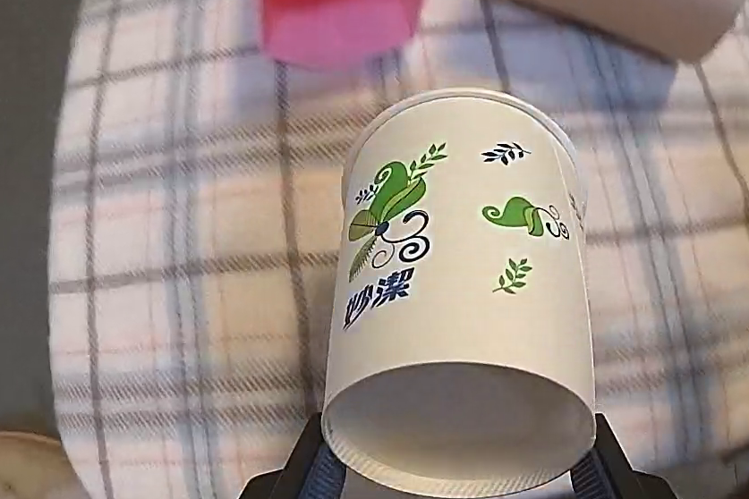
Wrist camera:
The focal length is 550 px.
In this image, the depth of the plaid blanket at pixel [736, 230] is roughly 20.8 cm.
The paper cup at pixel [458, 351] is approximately 4.9 cm in width.
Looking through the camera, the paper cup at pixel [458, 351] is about 8.7 cm away.
